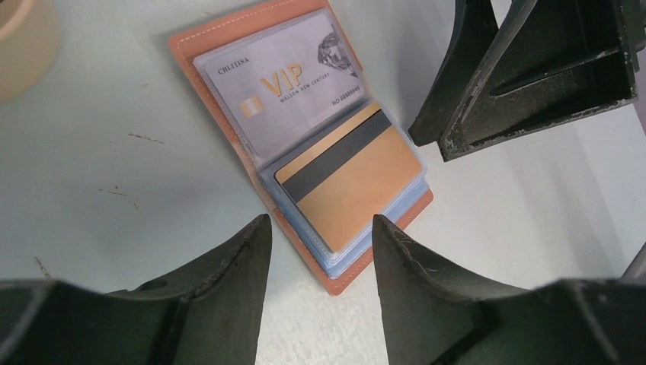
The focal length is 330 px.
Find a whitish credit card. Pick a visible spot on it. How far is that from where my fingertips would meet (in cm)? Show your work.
Where the fingertips would meet: at (321, 222), depth ≈ 14.9 cm
Whitish credit card: at (283, 77), depth ≈ 17.8 cm
Ahead = object depth - fingertip depth = 17.8 - 14.9 = 2.9 cm
Right of the fingertips ≈ -2.1 cm
Down from the fingertips ≈ -7.6 cm
Total distance = √(ahead² + right² + down²) = √(2.9² + (-2.1)² + (-7.6)²) = 8.4 cm
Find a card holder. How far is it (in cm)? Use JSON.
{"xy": [227, 62], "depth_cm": 16.2}
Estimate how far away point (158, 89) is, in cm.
16.2
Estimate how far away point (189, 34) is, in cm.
16.0
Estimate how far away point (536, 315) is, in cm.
3.9
